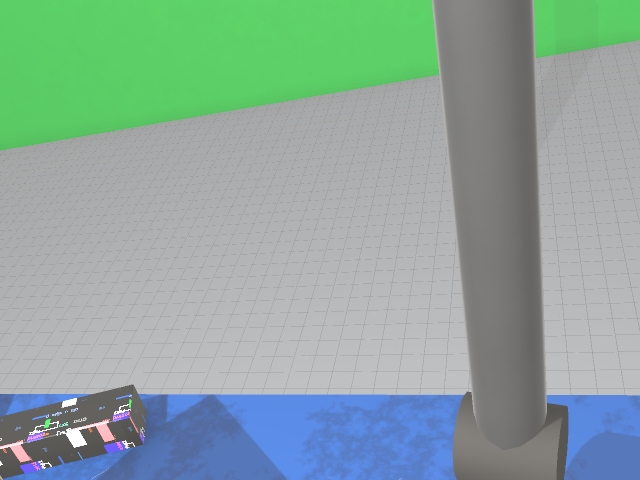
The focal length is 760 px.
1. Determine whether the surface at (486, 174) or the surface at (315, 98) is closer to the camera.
the surface at (486, 174)
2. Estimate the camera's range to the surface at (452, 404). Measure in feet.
~2.3 feet
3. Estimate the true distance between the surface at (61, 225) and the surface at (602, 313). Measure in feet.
~6.2 feet
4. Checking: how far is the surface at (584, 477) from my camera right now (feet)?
~2.0 feet
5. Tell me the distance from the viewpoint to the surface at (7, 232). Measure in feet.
~9.1 feet
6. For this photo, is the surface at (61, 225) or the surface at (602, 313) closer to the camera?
the surface at (602, 313)
